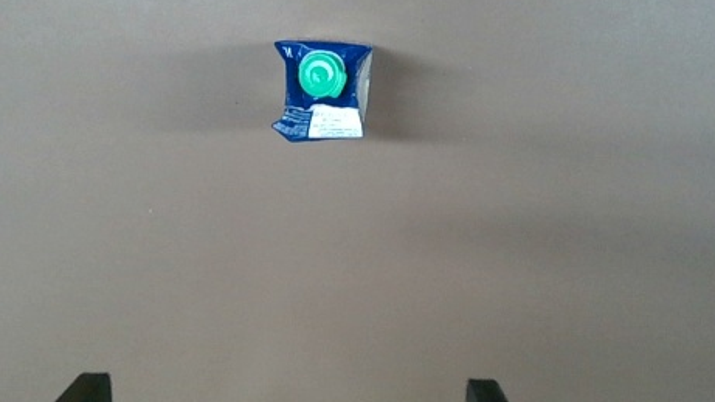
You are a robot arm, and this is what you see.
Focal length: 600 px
The width of the green cap at pixel (320,69) is 3.3 centimetres.
Seen from the camera, the green cap at pixel (320,69) lies at a depth of 42.2 centimetres.
